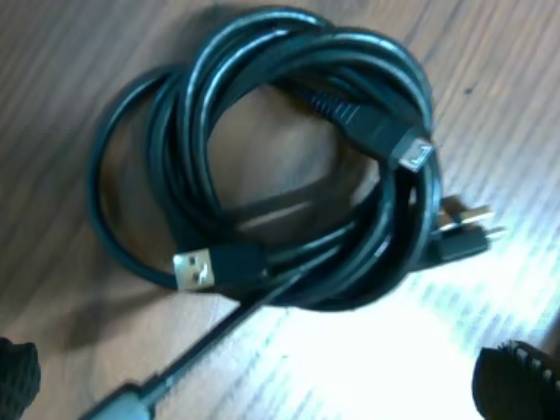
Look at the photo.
From the lens, the point at (171, 129) is about 17.3 cm away.
The 3D distance between the point at (66, 353) and the point at (352, 301) comes to 11.9 cm.
The range from the camera to the point at (139, 118) is 18.9 cm.
Measured from the camera, the point at (467, 271) is 21.1 cm away.
Measured from the camera, the point at (352, 301) is 17.4 cm away.
Seen from the camera, the point at (66, 353) lies at a depth of 19.2 cm.
Measured point to point, the point at (467, 271) and the point at (171, 129) are 14.0 cm apart.
